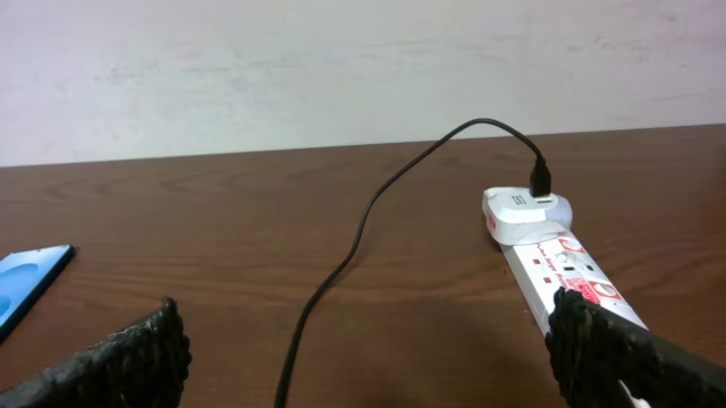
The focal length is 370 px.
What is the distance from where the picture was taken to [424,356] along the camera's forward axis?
0.887ft

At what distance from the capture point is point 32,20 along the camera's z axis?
53.7 centimetres

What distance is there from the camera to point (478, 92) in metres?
0.567

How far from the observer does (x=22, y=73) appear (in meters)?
0.577

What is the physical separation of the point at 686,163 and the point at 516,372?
0.415 metres

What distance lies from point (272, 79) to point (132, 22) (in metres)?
0.214

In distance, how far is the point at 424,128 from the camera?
0.601m

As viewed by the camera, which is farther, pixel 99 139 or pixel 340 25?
pixel 99 139

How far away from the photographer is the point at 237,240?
0.416m

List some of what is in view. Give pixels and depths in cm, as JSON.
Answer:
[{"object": "white plug", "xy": [524, 213], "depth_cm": 31.5}]

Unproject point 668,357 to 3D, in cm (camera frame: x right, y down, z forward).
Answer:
(5.2, 2.6, 6.2)

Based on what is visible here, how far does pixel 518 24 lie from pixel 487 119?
13.8 cm

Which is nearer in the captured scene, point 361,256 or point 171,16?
point 361,256

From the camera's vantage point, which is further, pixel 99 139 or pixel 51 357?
pixel 99 139

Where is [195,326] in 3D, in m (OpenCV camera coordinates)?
(-0.141, 0.107, 0.314)

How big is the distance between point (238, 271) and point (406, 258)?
169mm

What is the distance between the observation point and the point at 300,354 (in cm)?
28.2

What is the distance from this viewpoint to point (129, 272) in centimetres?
38.6
